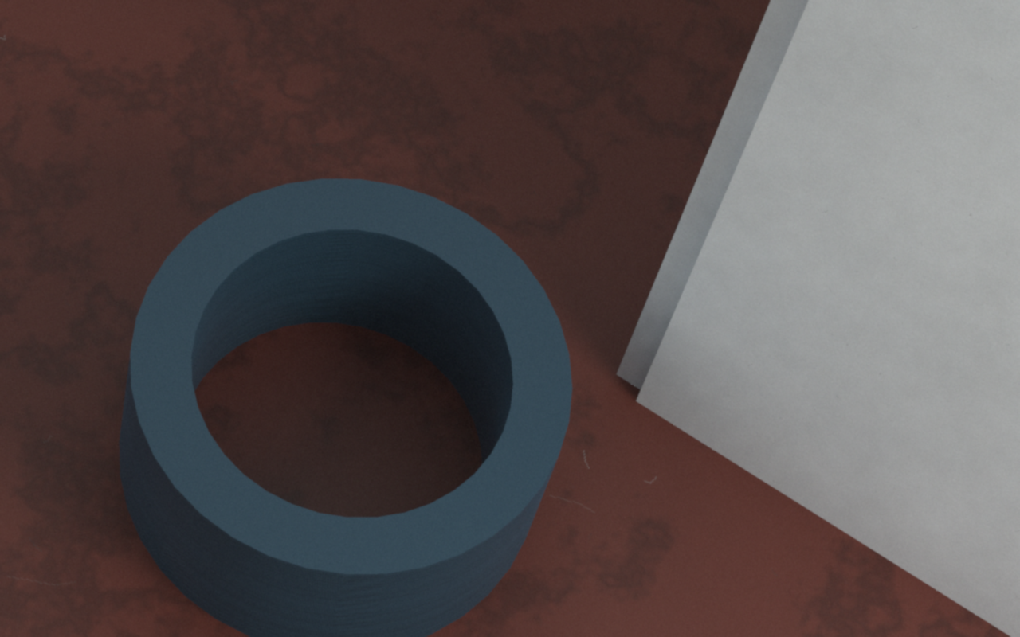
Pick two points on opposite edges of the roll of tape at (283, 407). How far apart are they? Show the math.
Real size: about 10.5 cm
Edge pixels: (123, 407), (570, 407)
Size in the image = 570 - 123 = 447 px
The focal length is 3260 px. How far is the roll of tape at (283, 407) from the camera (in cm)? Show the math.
Depth = focal length * real size / size in the image = 3260 * 10.5 / 447 = 76.6 cm
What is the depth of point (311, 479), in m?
0.804
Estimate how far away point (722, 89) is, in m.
0.877
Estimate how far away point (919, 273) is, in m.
0.719
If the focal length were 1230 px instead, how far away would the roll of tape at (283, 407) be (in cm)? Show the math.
Depth = focal length * real size / size in the image = 1230 * 10.5 / 447 = 28.9 cm
